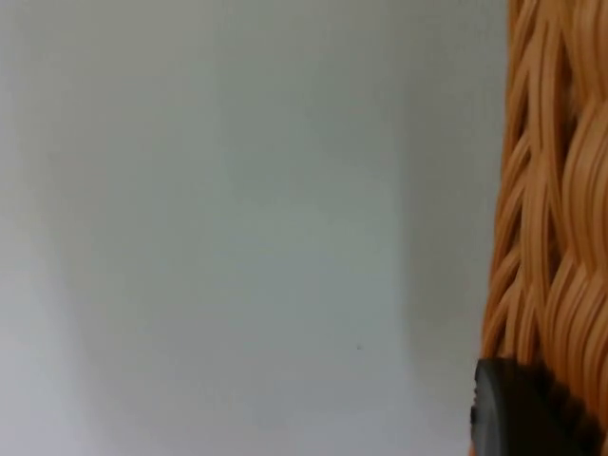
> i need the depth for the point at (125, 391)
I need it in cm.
24.9 centimeters
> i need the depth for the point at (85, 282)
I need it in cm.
23.7 centimeters
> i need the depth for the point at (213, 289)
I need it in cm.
25.6 centimeters
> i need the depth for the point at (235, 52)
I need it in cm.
24.4 centimeters
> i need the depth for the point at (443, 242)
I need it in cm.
29.6 centimeters
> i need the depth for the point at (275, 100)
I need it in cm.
25.3 centimeters
